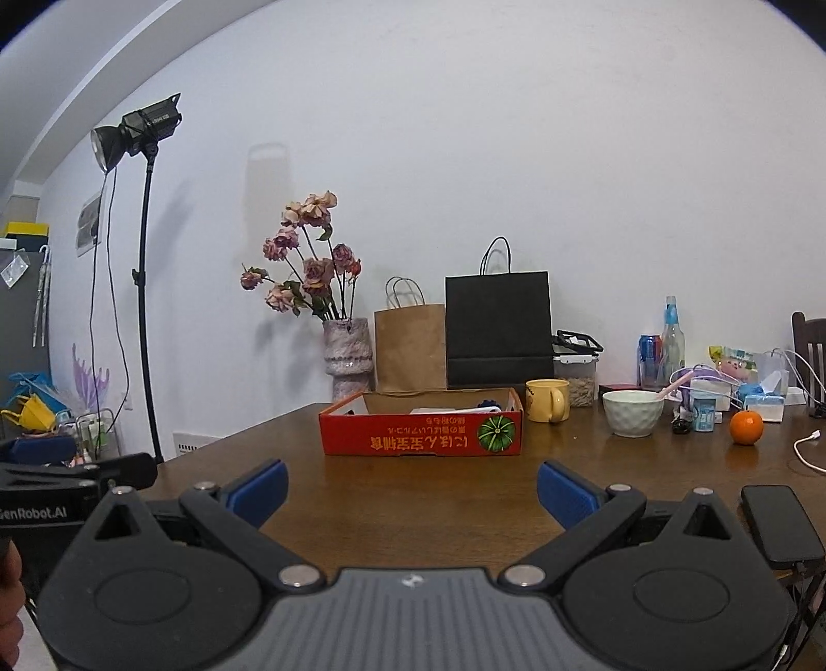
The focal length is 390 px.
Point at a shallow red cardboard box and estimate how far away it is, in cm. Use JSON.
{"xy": [421, 436], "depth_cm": 59.7}
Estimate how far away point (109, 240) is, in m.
1.470
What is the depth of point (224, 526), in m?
0.068
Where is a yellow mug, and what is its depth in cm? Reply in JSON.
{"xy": [549, 408], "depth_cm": 74.6}
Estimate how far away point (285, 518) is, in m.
0.407
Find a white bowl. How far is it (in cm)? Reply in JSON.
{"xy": [633, 413], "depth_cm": 57.4}
